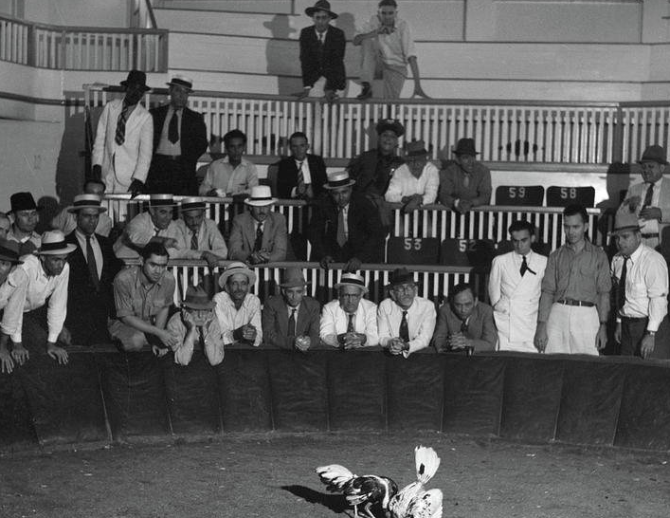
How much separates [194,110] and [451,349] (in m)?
6.18

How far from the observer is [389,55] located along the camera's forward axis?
1720 cm

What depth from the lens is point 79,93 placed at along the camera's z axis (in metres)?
17.5

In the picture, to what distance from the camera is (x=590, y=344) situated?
11.1 meters

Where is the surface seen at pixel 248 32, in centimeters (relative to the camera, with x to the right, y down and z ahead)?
(-149, -391, 2092)

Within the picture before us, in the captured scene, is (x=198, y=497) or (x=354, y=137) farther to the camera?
(x=354, y=137)

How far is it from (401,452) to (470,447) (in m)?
0.65

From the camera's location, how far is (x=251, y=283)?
441 inches

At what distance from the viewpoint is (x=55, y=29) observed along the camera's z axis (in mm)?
17851

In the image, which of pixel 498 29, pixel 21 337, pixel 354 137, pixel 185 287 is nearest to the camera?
pixel 21 337

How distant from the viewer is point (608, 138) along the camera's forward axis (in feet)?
52.7

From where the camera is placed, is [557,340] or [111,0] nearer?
[557,340]

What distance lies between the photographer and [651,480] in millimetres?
9313

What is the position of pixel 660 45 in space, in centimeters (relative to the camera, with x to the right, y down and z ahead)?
(532, -349, 1961)

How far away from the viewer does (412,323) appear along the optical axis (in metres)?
11.2

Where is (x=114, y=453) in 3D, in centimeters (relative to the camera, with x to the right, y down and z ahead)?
(-182, 160, 998)

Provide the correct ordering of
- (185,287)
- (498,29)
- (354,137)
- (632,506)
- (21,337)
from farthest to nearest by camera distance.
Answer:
1. (498,29)
2. (354,137)
3. (185,287)
4. (21,337)
5. (632,506)

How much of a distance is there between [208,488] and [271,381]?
2051 mm

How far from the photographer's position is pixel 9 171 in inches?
700

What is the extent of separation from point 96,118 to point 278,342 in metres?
6.37

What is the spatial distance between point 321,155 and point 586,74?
5.49 m

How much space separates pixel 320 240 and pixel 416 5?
9.56 metres

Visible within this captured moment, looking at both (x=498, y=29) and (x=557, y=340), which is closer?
(x=557, y=340)
